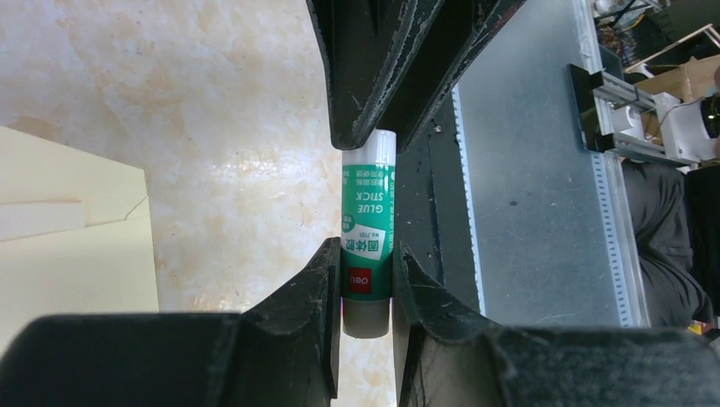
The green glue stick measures 2 centimetres across.
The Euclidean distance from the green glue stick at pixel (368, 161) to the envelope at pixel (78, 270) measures 22 centimetres.
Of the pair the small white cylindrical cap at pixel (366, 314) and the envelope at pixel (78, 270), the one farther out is the envelope.
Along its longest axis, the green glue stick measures 7 centimetres.
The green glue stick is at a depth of 13 centimetres.
